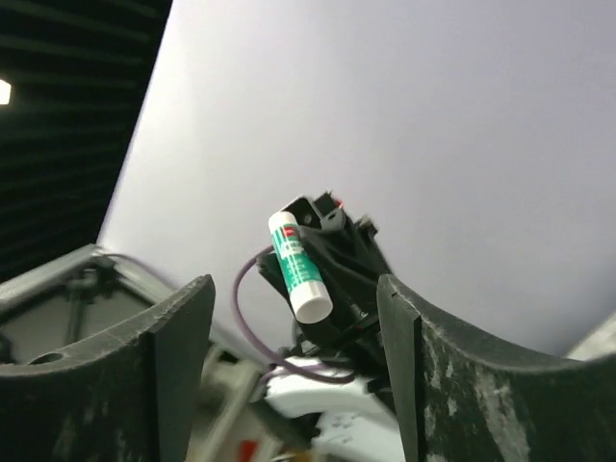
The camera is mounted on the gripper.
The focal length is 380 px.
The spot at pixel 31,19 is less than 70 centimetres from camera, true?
No.

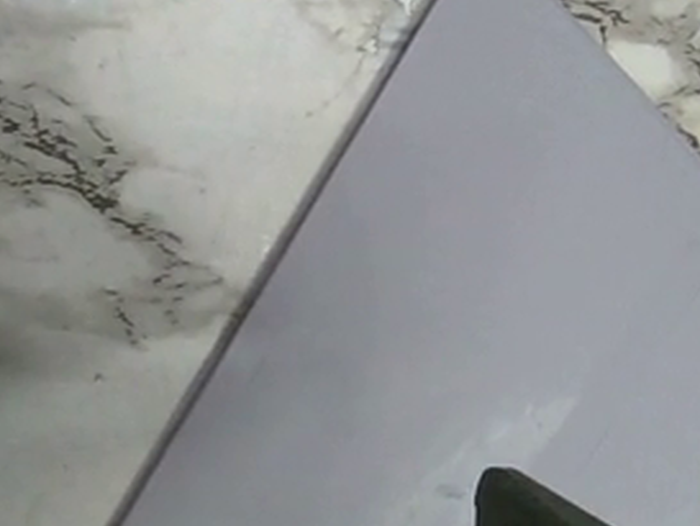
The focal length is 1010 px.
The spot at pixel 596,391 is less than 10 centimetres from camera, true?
No.

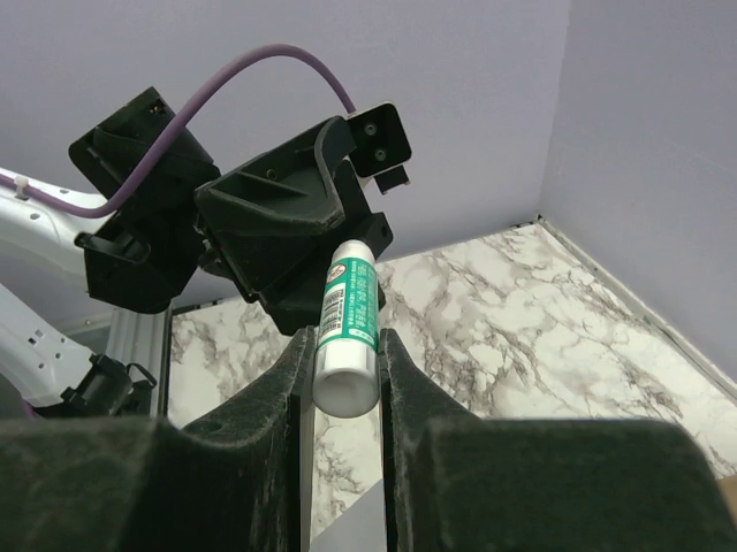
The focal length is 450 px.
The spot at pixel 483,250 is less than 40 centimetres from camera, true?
No.

